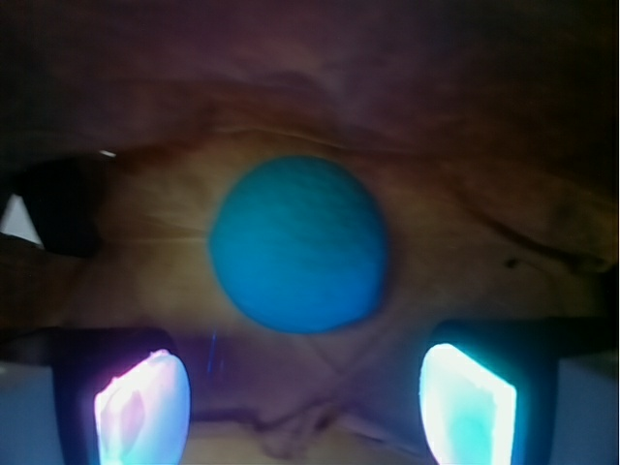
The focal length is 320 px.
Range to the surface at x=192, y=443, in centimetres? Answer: 7.7 centimetres.
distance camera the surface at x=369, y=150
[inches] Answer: 3.0 inches.
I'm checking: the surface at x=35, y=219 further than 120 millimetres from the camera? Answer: No.
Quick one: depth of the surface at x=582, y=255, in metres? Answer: 0.074 metres.
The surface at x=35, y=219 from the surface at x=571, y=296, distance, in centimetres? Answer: 15.1 centimetres.
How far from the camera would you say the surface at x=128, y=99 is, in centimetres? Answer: 6.2 centimetres.
